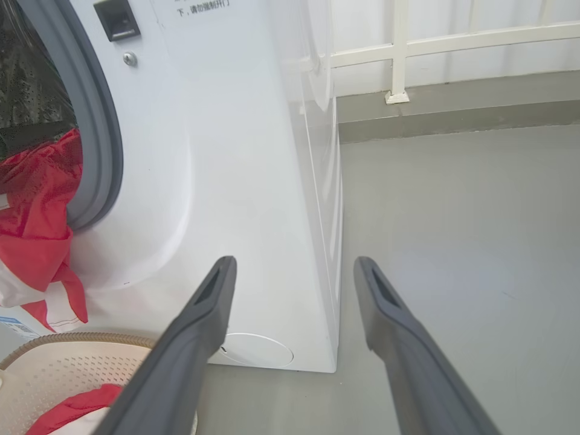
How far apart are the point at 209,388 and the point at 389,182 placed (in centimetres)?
57.0

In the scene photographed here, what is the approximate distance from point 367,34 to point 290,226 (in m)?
0.767

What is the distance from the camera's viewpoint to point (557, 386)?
35.1 cm

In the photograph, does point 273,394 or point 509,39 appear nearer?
point 273,394

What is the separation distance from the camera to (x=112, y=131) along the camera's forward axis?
0.715 feet

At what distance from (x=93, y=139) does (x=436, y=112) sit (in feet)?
2.691

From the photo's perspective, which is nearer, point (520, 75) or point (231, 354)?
point (231, 354)

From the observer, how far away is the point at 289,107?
0.551 feet

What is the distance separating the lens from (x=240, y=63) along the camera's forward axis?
0.498ft

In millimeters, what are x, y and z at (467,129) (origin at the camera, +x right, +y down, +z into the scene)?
(485, -240, 801)

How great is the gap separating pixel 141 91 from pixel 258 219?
117mm

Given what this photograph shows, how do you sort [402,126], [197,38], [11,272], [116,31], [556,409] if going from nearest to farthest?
[197,38], [116,31], [11,272], [556,409], [402,126]

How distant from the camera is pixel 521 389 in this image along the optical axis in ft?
1.173

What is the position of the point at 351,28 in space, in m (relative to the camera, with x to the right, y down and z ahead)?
(0.163, -0.500, 0.768)

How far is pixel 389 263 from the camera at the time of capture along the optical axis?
545 millimetres

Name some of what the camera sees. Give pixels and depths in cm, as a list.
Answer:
- grey seal (98, 138): 21.8 cm
- white railing (401, 55): 78.5 cm
- round filter cap (255, 349): 38.0 cm

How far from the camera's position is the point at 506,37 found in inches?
28.73

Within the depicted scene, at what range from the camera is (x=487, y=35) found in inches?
28.94
